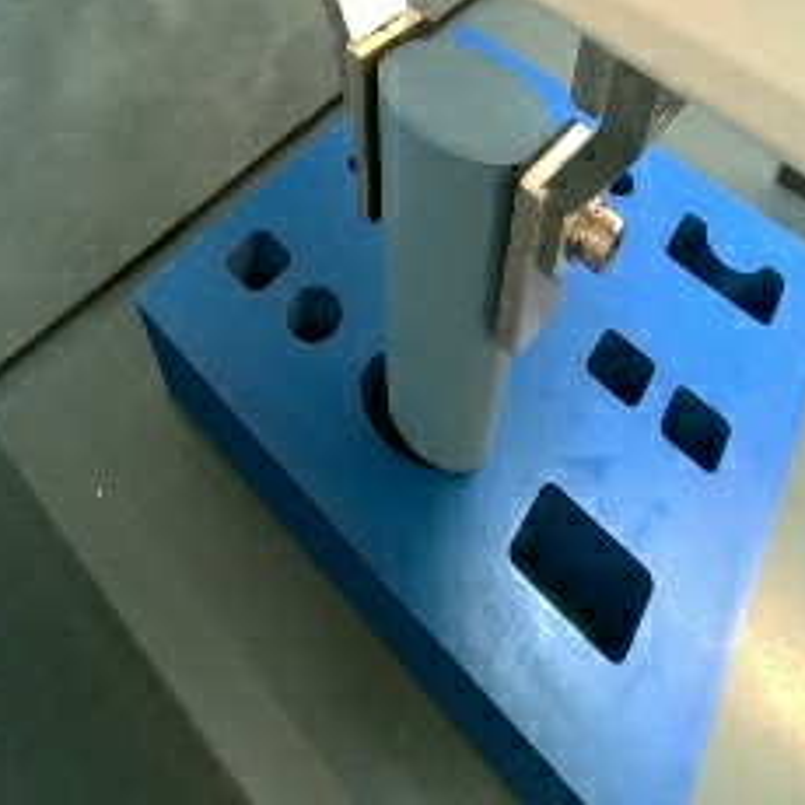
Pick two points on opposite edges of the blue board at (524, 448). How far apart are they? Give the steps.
Real size ≈ 24.5 cm
Endpoints: (352, 597), (779, 229)
Size in the image = sqrt((779 - 352)^2 + (597 - 229)^2) = 564 px
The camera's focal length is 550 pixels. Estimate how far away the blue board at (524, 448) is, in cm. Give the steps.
Depth = focal length * real size / size in the image = 550 * 24.5 / 564 = 23.9 cm
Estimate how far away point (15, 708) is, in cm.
19.5
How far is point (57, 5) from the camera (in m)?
0.263
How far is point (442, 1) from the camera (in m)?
0.421
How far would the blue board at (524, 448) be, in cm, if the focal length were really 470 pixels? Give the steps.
Depth = focal length * real size / size in the image = 470 * 24.5 / 564 = 20.4 cm
